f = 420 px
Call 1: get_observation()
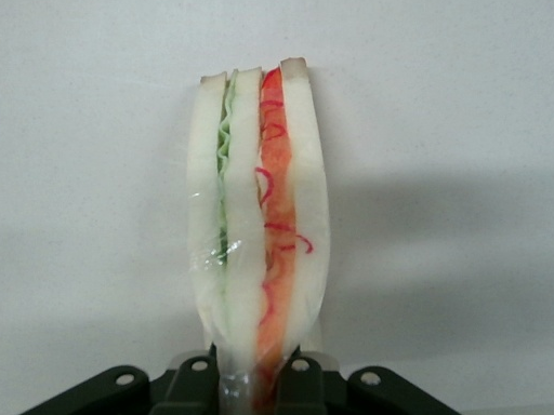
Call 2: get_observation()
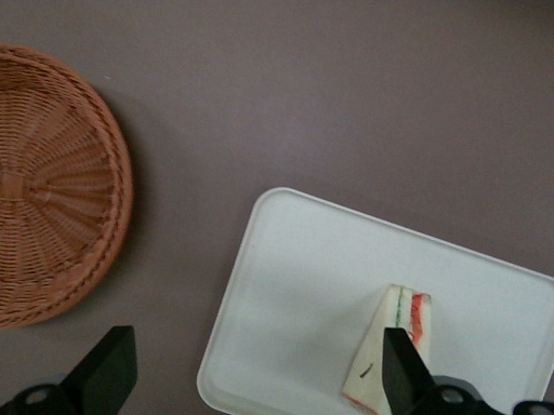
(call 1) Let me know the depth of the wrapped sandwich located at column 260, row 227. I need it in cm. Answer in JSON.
{"answer_cm": 13.4}
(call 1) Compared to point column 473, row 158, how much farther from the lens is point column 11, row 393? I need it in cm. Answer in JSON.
{"answer_cm": 3.7}
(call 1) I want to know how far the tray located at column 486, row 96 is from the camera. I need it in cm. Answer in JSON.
{"answer_cm": 18.7}
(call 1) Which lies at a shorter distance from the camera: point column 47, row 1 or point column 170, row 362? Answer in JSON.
{"answer": "point column 47, row 1"}
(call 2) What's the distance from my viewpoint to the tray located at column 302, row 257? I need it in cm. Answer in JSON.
{"answer_cm": 47.7}
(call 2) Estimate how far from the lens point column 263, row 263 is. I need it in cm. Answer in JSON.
{"answer_cm": 47.9}
